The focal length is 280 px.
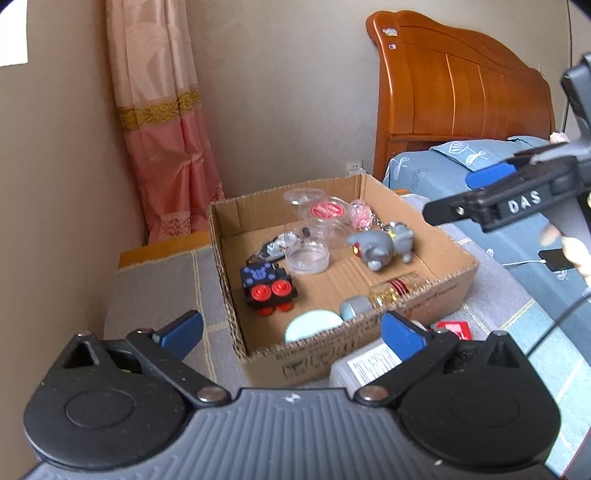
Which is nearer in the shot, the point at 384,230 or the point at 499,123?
the point at 384,230

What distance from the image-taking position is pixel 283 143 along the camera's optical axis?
104.9cm

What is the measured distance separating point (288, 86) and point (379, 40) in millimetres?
412

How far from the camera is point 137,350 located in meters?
0.07

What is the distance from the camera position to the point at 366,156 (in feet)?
3.94

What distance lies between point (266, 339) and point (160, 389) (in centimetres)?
21.0

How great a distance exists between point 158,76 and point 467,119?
1258mm

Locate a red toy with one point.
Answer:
(454, 331)

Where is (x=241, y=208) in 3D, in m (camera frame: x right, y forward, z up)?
(-0.073, 0.385, 0.055)

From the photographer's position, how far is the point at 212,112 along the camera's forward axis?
890mm

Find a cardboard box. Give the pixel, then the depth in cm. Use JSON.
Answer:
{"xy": [454, 273], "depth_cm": 22.8}

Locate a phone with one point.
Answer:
(556, 259)

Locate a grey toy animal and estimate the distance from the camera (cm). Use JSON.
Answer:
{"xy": [381, 246], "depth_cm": 29.7}

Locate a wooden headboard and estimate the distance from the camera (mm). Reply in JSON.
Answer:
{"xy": [462, 89], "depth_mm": 928}

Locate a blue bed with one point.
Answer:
[536, 236]

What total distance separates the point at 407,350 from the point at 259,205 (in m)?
0.33

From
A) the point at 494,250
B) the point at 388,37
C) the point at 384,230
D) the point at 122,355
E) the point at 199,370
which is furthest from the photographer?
the point at 388,37

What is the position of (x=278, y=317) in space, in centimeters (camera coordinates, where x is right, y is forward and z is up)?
(-1.5, 28.0, -7.4)

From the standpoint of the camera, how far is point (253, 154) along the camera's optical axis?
1036 mm

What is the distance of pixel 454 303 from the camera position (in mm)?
262

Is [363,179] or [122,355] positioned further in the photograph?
[363,179]

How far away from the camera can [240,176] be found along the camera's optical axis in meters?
1.07

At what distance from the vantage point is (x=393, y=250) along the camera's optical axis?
30.6cm
